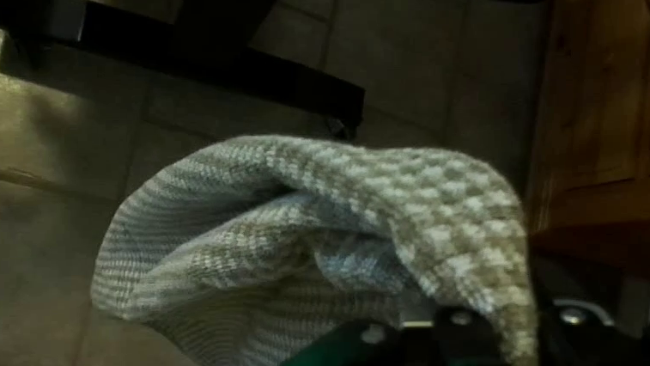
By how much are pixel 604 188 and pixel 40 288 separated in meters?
1.035

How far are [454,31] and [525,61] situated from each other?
198mm

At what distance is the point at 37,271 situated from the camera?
107.7 centimetres

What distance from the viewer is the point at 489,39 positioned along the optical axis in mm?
1457

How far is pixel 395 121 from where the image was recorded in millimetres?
1347

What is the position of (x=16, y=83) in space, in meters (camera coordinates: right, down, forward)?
(-0.515, -0.165, 1.111)

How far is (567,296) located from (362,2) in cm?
80.7

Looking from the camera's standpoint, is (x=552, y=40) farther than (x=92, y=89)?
Yes

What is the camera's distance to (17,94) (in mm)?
1109

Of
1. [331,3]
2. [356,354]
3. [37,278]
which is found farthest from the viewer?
[331,3]

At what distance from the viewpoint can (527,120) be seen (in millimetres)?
1460

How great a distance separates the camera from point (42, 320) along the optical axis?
3.500ft

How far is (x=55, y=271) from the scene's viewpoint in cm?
108.5

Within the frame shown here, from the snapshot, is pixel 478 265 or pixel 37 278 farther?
pixel 37 278

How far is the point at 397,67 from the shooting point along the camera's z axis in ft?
4.492

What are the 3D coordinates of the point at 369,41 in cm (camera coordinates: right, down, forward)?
(9.7, -30.0, 135.4)

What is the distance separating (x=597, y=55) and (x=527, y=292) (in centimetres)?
133.6
